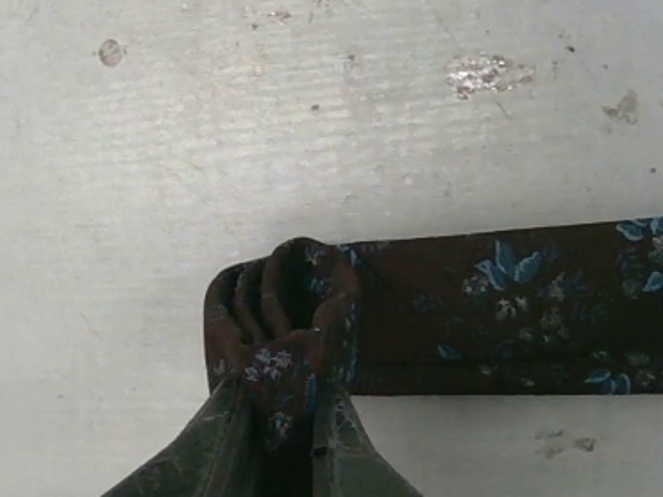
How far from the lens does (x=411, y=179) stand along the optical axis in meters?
0.207

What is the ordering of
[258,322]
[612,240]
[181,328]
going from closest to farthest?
[258,322] → [612,240] → [181,328]

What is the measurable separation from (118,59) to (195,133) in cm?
2.9

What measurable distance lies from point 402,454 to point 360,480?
125 millimetres

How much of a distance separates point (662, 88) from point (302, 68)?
3.59 inches

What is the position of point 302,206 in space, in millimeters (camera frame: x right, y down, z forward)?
(-8, -11, 211)

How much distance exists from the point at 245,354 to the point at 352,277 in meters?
0.043

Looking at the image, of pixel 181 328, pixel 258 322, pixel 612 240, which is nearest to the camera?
pixel 258 322

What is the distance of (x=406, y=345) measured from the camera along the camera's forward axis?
199 mm

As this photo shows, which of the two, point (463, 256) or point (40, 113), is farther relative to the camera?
point (40, 113)

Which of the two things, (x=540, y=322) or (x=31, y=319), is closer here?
(x=540, y=322)

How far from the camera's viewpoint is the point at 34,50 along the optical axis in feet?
0.713

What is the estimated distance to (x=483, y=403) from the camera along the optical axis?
209 millimetres

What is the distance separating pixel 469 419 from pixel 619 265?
0.057 metres

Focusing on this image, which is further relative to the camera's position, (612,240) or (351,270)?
(612,240)

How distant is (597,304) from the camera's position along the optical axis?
0.627ft

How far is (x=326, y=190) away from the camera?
210mm

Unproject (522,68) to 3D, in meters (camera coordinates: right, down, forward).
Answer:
(0.049, -0.045, 0.202)

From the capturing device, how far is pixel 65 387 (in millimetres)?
224

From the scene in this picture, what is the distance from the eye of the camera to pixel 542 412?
0.680 feet

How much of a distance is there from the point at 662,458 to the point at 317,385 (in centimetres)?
12.2

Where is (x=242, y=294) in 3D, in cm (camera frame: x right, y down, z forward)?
(-1.9, 1.0, 16.1)

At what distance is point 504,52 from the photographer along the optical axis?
0.202m
